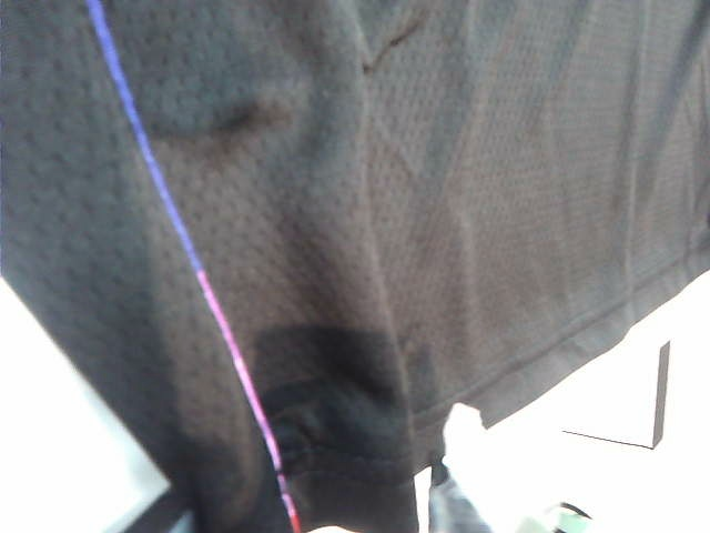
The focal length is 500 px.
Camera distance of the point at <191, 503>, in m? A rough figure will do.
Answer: 0.09 meters from the camera.
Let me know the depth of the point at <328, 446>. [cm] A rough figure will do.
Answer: About 12 centimeters from the camera.
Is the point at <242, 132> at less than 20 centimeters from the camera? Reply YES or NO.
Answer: YES.
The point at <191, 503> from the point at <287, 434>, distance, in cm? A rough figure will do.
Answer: It comes to 3 centimeters.
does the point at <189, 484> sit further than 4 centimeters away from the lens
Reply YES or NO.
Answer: YES.
